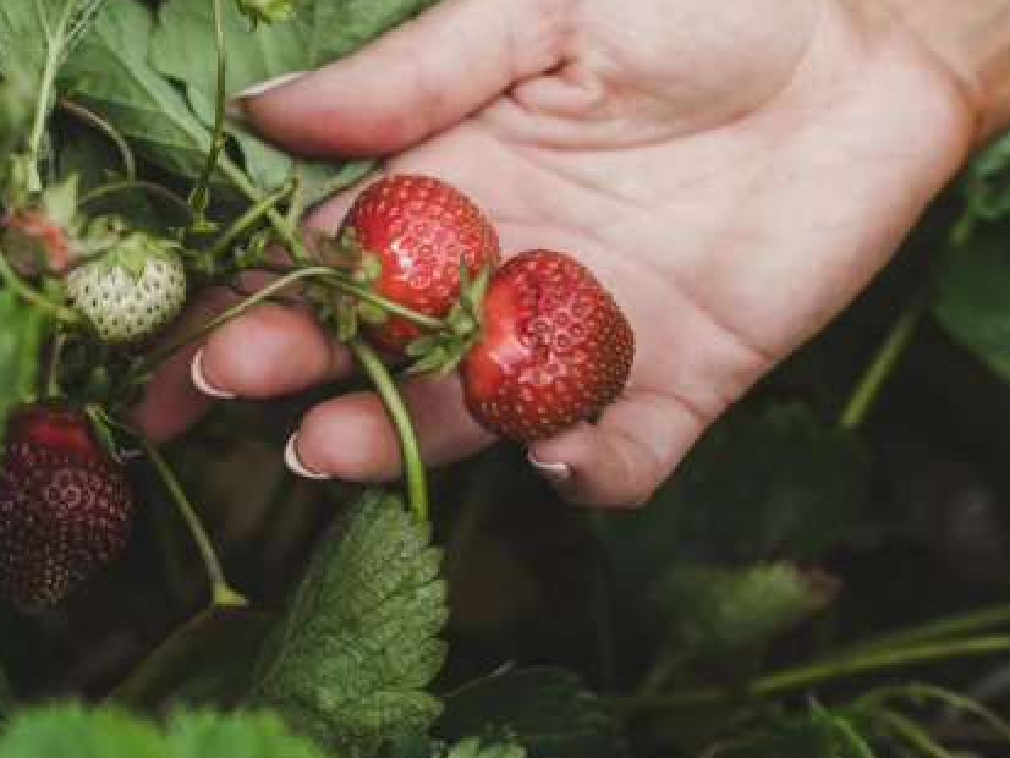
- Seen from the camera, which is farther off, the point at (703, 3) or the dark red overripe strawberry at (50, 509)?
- The point at (703, 3)
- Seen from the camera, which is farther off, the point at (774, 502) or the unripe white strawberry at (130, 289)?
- The point at (774, 502)
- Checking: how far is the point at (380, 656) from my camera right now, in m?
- 0.421 m
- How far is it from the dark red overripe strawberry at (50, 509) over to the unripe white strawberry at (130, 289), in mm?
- 44 mm
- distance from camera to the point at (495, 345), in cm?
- 46.5 cm
